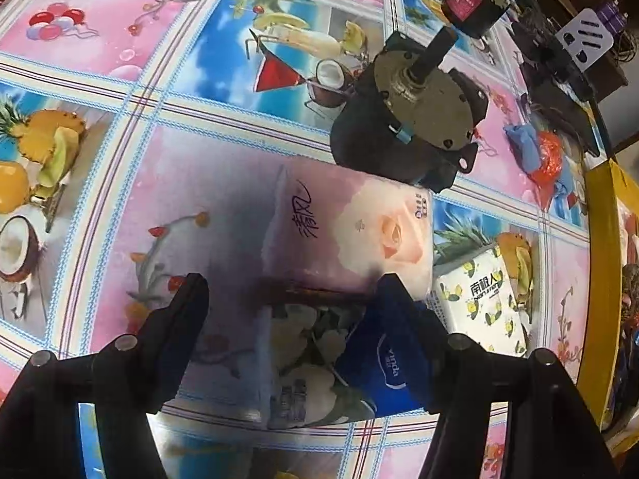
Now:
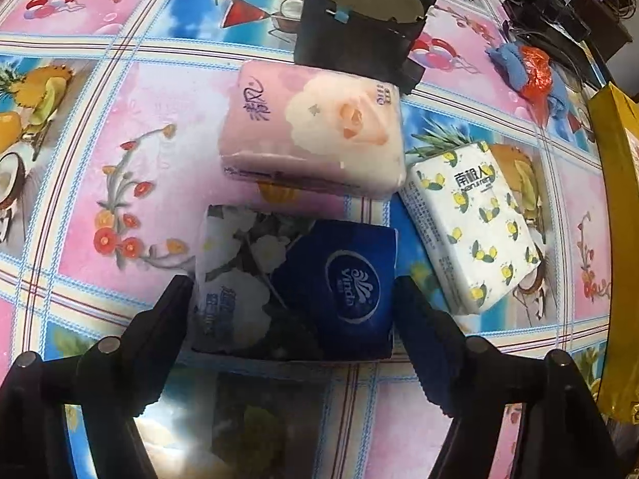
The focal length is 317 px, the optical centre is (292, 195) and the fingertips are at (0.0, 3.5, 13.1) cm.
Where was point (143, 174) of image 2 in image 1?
[176, 267]
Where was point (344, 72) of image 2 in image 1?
[387, 178]
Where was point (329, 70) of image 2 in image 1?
[373, 176]
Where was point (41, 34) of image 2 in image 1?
[47, 64]
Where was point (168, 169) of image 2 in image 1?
[203, 264]
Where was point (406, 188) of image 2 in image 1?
[428, 297]
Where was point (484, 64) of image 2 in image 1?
[501, 143]
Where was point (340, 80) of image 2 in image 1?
[383, 189]
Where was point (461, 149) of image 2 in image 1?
[478, 257]
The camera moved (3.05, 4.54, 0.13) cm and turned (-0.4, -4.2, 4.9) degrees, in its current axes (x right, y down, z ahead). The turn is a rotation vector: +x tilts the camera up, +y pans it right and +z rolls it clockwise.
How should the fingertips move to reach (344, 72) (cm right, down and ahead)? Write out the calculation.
Match in image 1: (387, 178)
Lens distortion: too large to triangulate
Estimated depth ≈ 14.5 cm
Right of the camera ≈ 2.5 cm
Down from the camera ≈ -6.0 cm
Offset = (right, down, depth) − fingertips = (2.5, -6.0, 14.5) − (0.0, 3.5, 13.1) = (2.5, -9.5, 1.4) cm
Between the fingers? no
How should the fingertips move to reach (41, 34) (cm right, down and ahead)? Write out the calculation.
Match in image 1: (47, 64)
Lens distortion: too large to triangulate
Estimated depth ≈ 15.3 cm
Right of the camera ≈ -18.2 cm
Down from the camera ≈ -11.6 cm
Offset = (right, down, depth) − fingertips = (-18.2, -11.6, 15.3) − (0.0, 3.5, 13.1) = (-18.2, -15.1, 2.2) cm
Between the fingers? no
